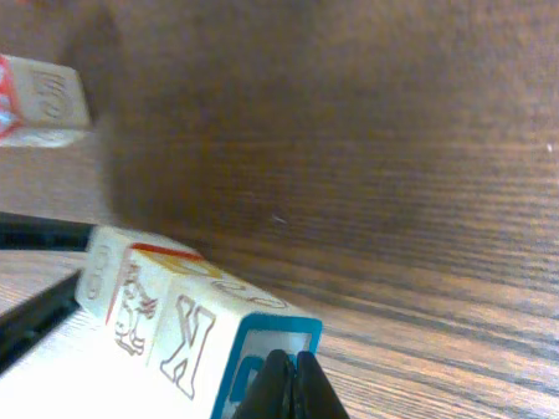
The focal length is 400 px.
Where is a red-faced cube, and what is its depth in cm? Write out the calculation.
Location: (27, 91)
Opposite edges: (31, 145), (33, 59)
Size in pixels = sqrt((33 - 31)^2 + (145 - 59)^2) = 86 px
True size ≈ 3.7 cm
Depth = focal length * true size / size in pixels = 400 * 3.7 / 86 = 17.2 cm
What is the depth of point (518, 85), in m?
0.100
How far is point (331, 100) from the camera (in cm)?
12.6
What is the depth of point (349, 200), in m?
0.127
